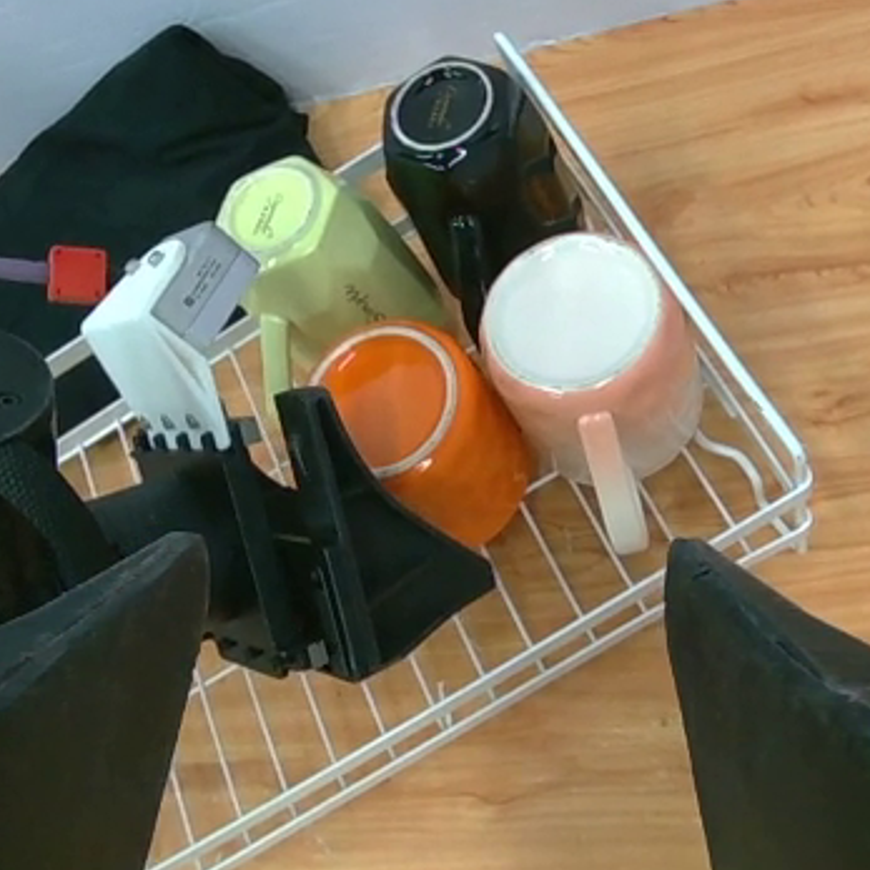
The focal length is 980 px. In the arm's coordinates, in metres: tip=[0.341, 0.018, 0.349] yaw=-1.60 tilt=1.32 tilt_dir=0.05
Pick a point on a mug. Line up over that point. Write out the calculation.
Mug: pixel (590, 354)
Spot straight below the gripper: (679, 778)
Gap right in the picture ~ -0.007 m
Gap up in the picture ~ 0.145 m
Picture right, in the arm's axes = (cos(yaw), sin(yaw)) = (cos(-1.60), sin(-1.60)) = (-0.029, -1.000)
Picture up, in the arm's axes = (-sin(yaw), cos(yaw)) = (1.000, -0.029)
Move = gap right * picture right + gap up * picture up = -0.007 * (-0.029, -1.000) + 0.145 * (1.000, -0.029) = (0.145, 0.003) m
Target = tip + move = (0.341, 0.018) + (0.145, 0.003) = (0.486, 0.021) m
Distance to move = sqrt(0.145**2 + 0.003**2) = 0.145 m
Already lined up (within 0.02 m)? 0.145 >= 0.02, so no
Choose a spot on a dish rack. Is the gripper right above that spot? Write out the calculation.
Dish rack: pixel (272, 753)
Spot straight below the gripper: (679, 778)
Gap right in the picture ~ -0.207 m
Gap up in the picture ~ 0.017 m
Picture right, in the arm's axes = (cos(yaw), sin(yaw)) = (cos(-1.60), sin(-1.60)) = (-0.029, -1.000)
Picture up, in the arm's axes = (-sin(yaw), cos(yaw)) = (1.000, -0.029)
Move = gap right * picture right + gap up * picture up = -0.207 * (-0.029, -1.000) + 0.017 * (1.000, -0.029) = (0.023, 0.207) m
Target = tip + move = (0.341, 0.018) + (0.023, 0.207) = (0.364, 0.225) m
Distance to move = sqrt(0.023**2 + 0.207**2) = 0.208 m
Lined up (within 0.02 m)? 0.208 >= 0.02, so no
